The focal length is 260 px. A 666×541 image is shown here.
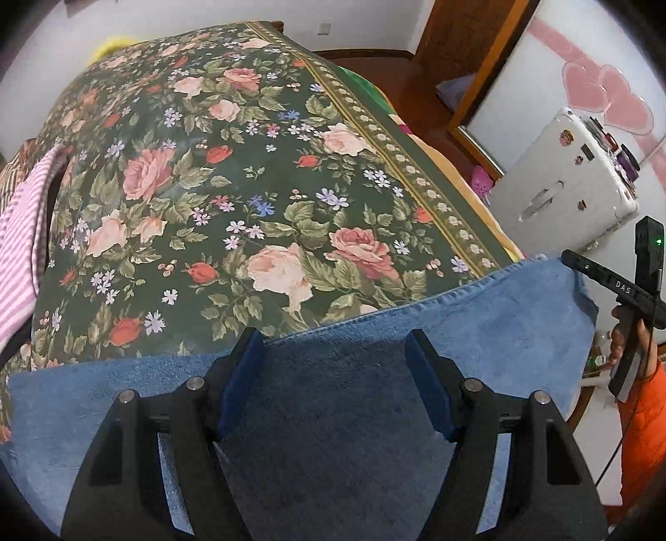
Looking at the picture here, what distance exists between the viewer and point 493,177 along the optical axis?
1.02 metres

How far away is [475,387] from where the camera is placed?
6.9 centimetres

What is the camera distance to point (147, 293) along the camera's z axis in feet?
0.43

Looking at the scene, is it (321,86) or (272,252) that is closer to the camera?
(272,252)

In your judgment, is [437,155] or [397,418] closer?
[397,418]

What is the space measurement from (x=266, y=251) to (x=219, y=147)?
0.14 metres

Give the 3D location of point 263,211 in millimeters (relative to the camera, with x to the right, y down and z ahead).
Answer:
(-58, -47, 200)

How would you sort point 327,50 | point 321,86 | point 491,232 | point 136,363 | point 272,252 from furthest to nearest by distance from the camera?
point 327,50
point 321,86
point 491,232
point 272,252
point 136,363

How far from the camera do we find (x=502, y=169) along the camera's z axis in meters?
0.99

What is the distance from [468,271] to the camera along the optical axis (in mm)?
224

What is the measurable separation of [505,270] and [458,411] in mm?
199

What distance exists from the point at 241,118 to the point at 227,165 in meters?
0.07

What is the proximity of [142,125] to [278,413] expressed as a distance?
0.30 meters

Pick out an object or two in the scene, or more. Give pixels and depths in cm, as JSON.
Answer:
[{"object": "jeans", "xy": [395, 350], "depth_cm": 12.9}, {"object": "floral bedspread", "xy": [216, 166], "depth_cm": 21.0}]

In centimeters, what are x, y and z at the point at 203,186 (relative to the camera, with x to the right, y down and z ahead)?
(-11.7, -7.4, 20.1)

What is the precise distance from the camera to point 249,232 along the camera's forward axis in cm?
18.1

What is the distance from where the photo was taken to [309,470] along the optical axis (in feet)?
0.30

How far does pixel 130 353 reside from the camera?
0.339 ft
